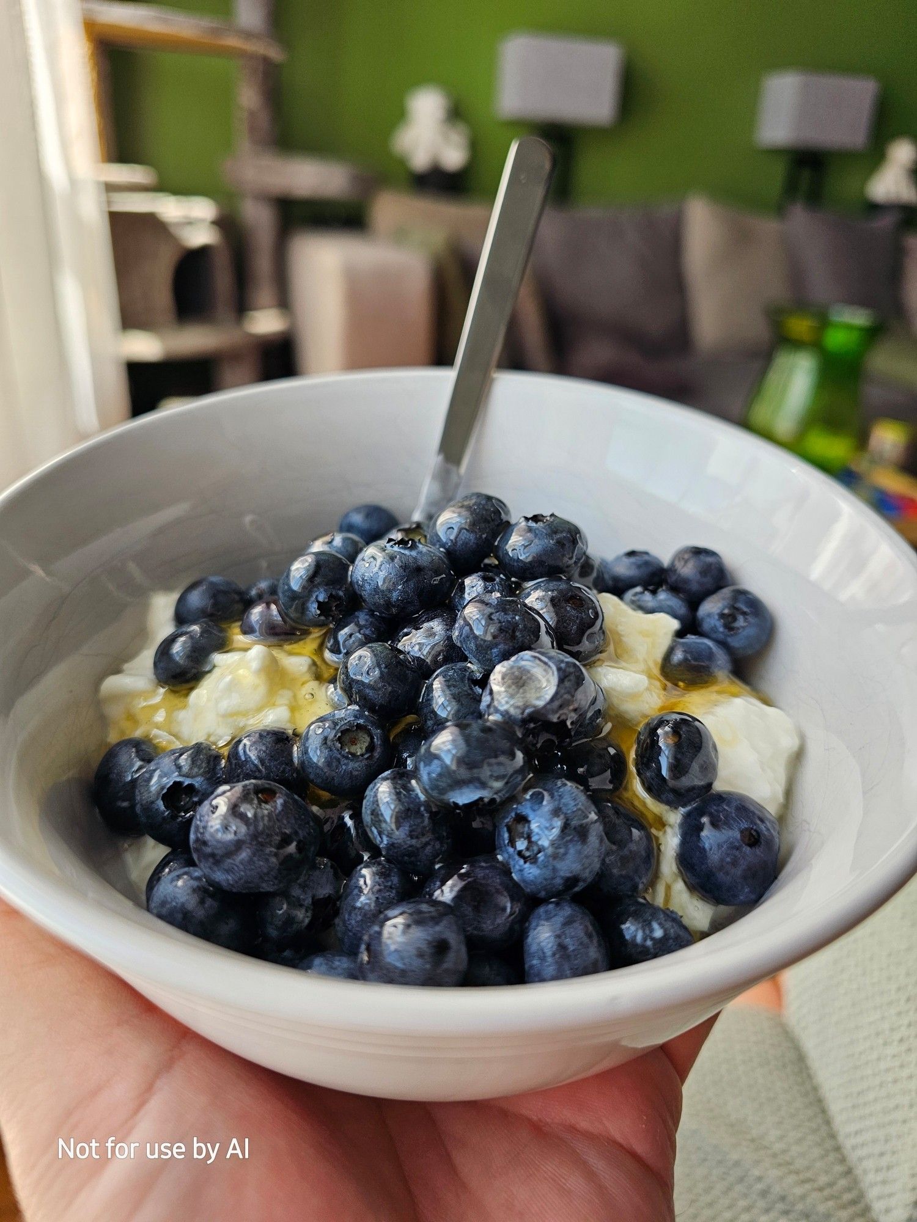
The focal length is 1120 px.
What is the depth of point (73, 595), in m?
0.18
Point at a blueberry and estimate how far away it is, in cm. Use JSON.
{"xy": [254, 837], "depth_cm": 15.0}
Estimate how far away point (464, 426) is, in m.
0.21
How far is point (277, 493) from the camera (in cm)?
20.7
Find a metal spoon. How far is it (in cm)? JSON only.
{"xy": [490, 311], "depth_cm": 20.5}
